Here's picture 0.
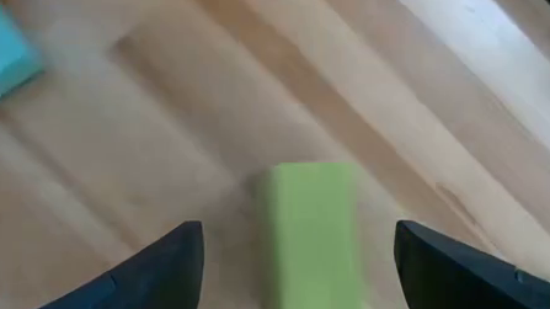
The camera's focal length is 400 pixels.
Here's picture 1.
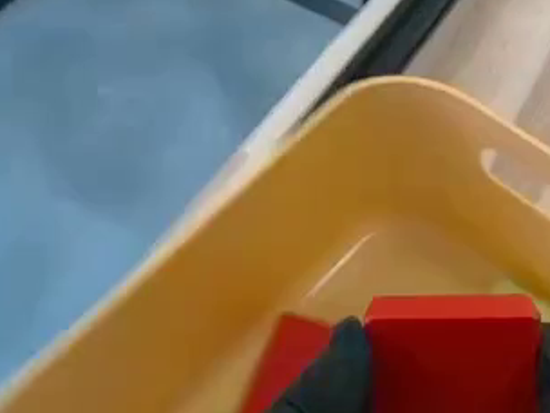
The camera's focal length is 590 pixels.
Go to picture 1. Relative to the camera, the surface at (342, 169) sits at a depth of 9.0 inches.
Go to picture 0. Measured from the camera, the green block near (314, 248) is 5.4 inches away.
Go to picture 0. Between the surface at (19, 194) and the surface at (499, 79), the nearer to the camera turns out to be the surface at (19, 194).
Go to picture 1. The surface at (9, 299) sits 46.5 inches from the camera.
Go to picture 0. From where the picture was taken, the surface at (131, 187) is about 6.1 inches away.
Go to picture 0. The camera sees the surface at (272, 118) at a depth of 6.8 inches.
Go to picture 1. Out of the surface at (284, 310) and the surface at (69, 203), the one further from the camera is the surface at (69, 203).
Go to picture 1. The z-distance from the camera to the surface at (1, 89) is 57.6 inches.
